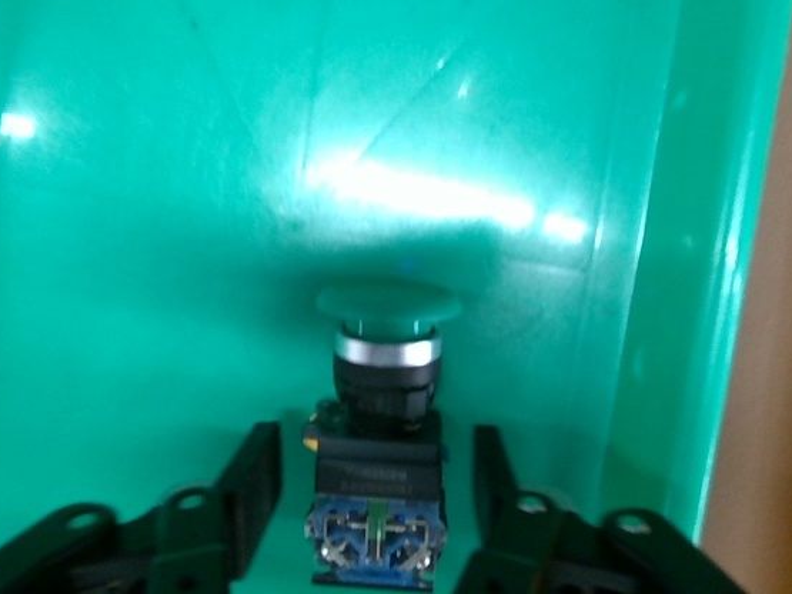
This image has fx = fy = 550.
| lateral and vertical end effector move to the green-capped button at (384, 337) | 0.002m to the right, 0.040m up. |
| the green-capped button at (384, 337) range from camera | 0.145m. |
